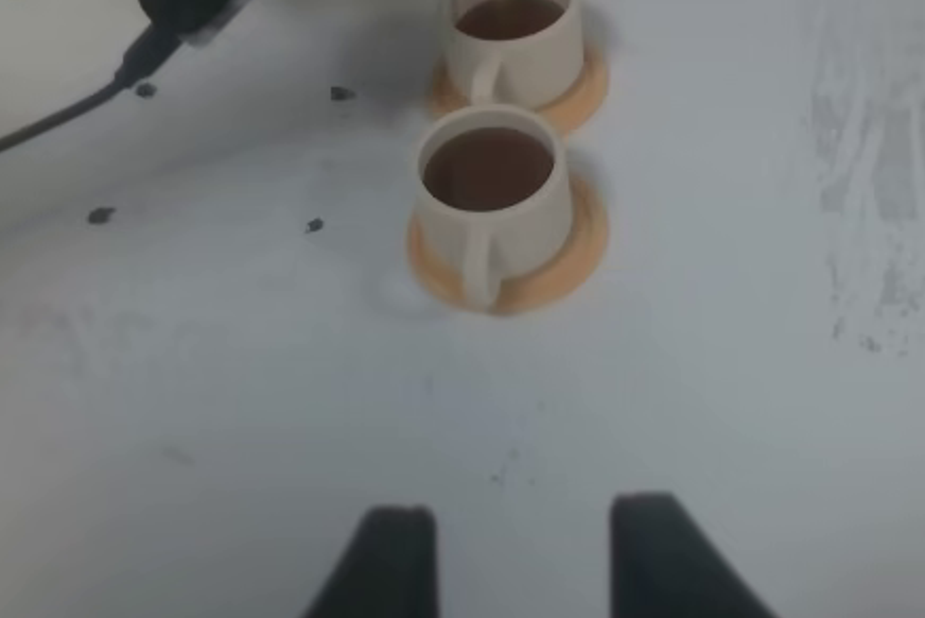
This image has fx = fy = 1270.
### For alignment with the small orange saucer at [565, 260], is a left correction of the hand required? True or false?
false

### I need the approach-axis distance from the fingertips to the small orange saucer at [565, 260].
The small orange saucer at [565, 260]: 12.1 inches.

